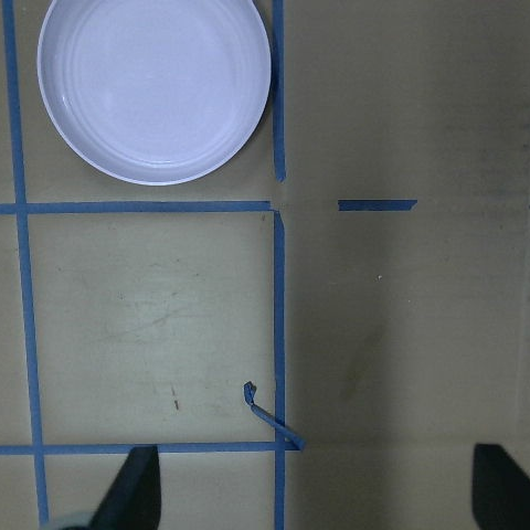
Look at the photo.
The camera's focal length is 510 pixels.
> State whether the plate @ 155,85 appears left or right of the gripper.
left
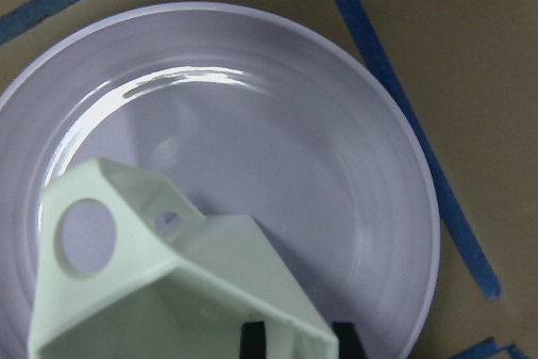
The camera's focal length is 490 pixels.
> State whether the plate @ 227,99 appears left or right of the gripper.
left
